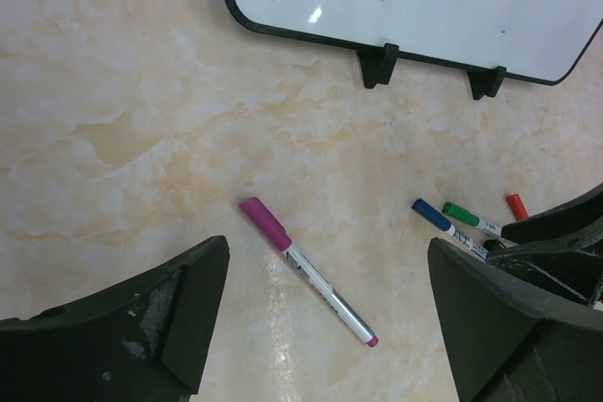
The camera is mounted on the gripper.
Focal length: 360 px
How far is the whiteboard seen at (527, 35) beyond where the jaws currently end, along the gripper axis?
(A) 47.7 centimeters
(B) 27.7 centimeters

B

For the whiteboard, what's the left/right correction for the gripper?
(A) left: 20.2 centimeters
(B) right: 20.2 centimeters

B

